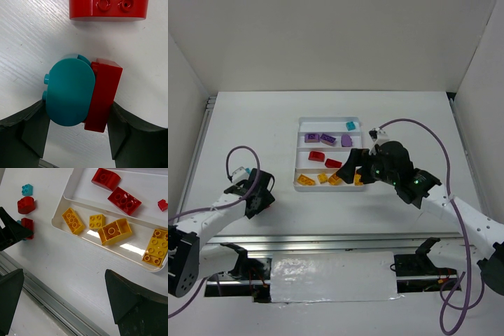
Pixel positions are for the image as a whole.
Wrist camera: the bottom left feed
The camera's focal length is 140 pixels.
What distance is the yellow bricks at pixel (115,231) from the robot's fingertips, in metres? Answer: 0.169 m.
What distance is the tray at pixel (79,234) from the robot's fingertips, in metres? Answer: 0.228 m.
